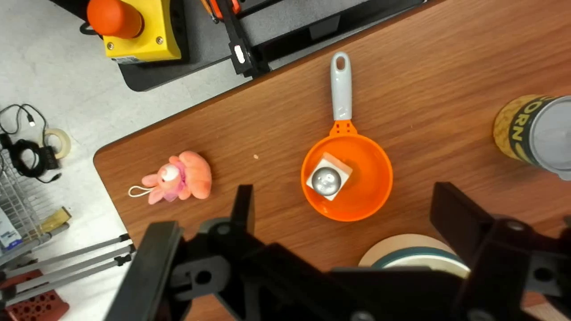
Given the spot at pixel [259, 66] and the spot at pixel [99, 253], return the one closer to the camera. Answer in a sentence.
The spot at pixel [259, 66] sits closer.

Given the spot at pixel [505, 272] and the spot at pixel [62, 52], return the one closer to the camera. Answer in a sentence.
The spot at pixel [505, 272] sits closer.

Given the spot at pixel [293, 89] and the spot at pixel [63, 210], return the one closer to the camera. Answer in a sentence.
The spot at pixel [293, 89] sits closer.

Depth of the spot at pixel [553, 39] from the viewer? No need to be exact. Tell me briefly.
Roughly 31 centimetres from the viewpoint.

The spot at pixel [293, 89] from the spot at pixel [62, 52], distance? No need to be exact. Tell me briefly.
~113 centimetres

